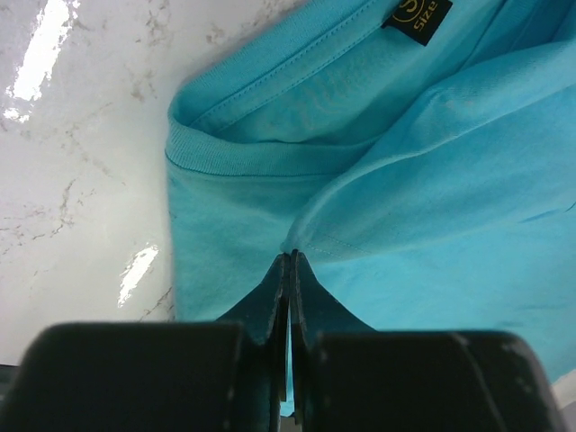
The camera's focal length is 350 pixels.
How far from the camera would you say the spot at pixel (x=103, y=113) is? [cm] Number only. 12.9
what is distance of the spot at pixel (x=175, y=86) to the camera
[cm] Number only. 13.0
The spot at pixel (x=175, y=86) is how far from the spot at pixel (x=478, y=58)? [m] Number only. 0.131
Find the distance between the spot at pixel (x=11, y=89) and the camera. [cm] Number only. 11.6
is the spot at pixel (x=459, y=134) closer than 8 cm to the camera No.
